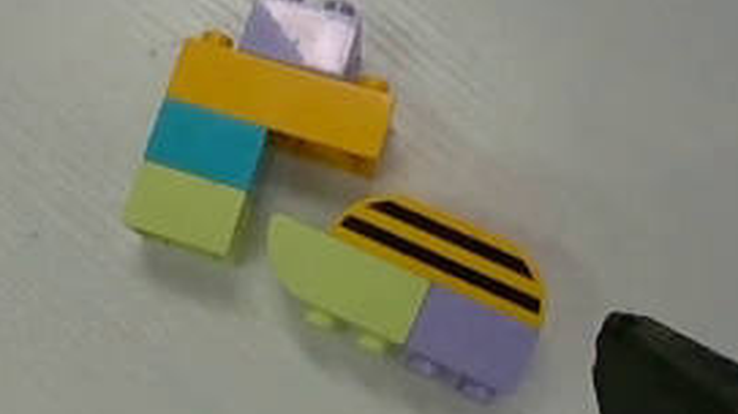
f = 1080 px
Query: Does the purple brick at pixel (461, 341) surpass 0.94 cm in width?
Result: yes
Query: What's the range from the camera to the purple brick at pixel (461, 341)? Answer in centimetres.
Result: 28.6
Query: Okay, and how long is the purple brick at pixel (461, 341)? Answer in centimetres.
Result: 3.1
